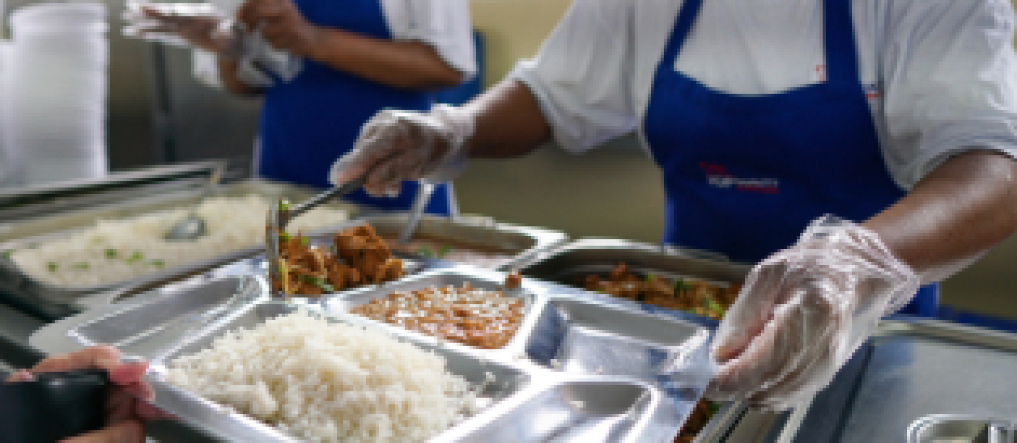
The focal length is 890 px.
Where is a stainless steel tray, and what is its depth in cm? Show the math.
Location: (634, 257)
Opposite edges: (526, 263), (750, 267)
Size in the image = sqrt((750 - 526)**2 + (267 - 263)**2) = 224 px
Real size ~ 21.4 cm
Depth = focal length * real size / size in the image = 890 * 21.4 / 224 = 85.0 cm
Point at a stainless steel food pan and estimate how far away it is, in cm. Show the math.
Location: (476, 235)
Opposite edges: (364, 218), (561, 243)
Size in the image = sqrt((561 - 364)**2 + (243 - 218)**2) = 199 px
Real size ~ 21.5 cm
Depth = focal length * real size / size in the image = 890 * 21.5 / 199 = 96.2 cm
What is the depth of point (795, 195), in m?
0.787
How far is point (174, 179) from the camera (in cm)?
115.1
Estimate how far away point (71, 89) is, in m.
1.132
